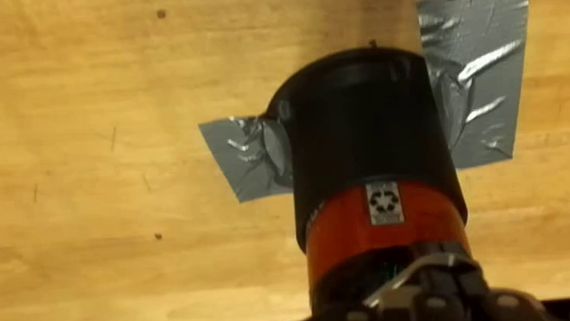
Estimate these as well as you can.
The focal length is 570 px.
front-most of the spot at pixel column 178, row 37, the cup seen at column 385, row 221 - the cup seen at column 385, row 221
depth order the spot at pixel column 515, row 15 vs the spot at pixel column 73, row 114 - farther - the spot at pixel column 73, row 114
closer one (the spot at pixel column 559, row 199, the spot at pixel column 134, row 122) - the spot at pixel column 134, row 122
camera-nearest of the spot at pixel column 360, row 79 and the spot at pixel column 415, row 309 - the spot at pixel column 415, row 309
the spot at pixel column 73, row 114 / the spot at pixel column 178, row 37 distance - 7.3 cm
